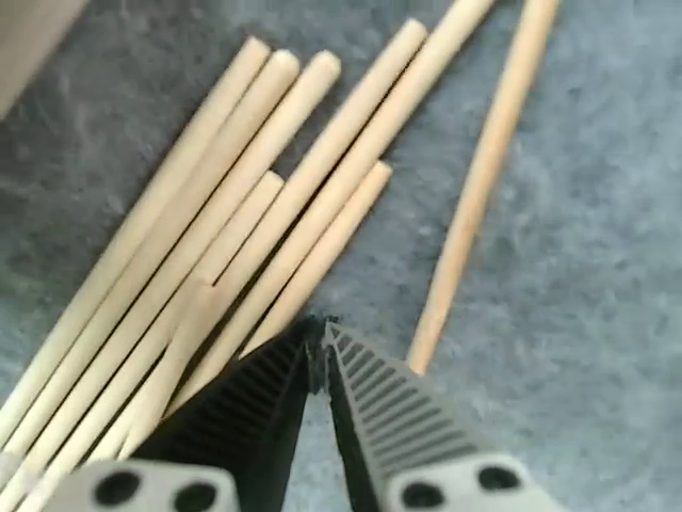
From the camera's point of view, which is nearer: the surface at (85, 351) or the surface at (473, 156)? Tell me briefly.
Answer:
The surface at (473, 156) is nearer.
